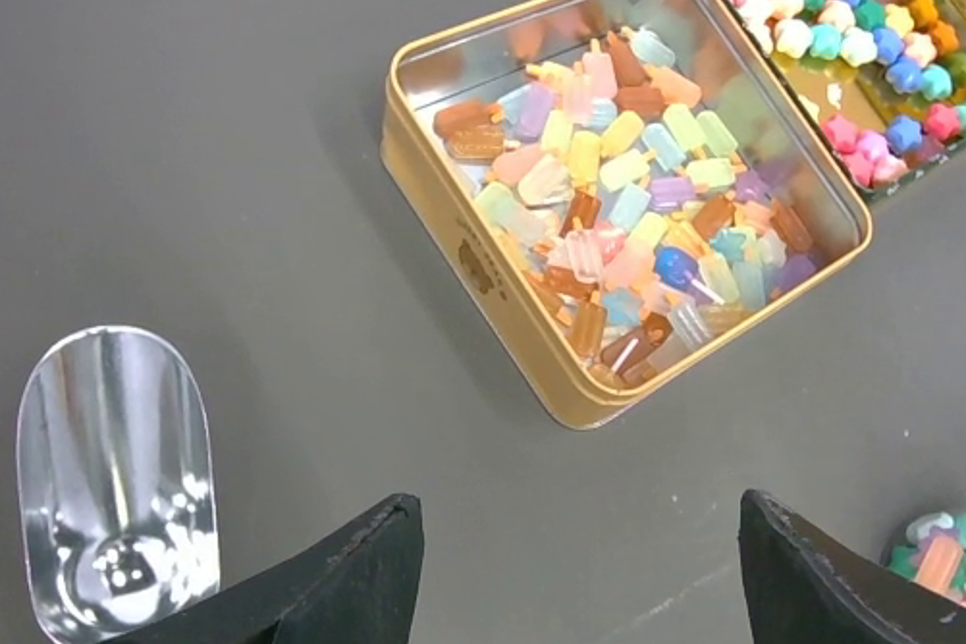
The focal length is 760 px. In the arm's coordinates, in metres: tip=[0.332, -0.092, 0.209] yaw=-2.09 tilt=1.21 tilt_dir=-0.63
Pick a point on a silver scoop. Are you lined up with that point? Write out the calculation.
Silver scoop: pixel (114, 452)
Spot straight below the gripper: (457, 592)
Offset right in the image ≈ -0.126 m
Offset up in the image ≈ 0.040 m
Image right, in the arm's axes = (cos(yaw), sin(yaw)) = (cos(-2.09), sin(-2.09)) = (-0.496, -0.868)
Image up, in the arm's axes = (-sin(yaw), cos(yaw)) = (0.868, -0.496)
Move = offset right × image right + offset up × image up = -0.126 × (-0.496, -0.868) + 0.040 × (0.868, -0.496) = (0.097, 0.090) m
Target = tip + move = (0.332, -0.092) + (0.097, 0.090) = (0.429, -0.002) m
Distance to move = √(0.097² + 0.090²) = 0.132 m
Lined up (within 0.02 m)? 0.132 ≥ 0.02, so no
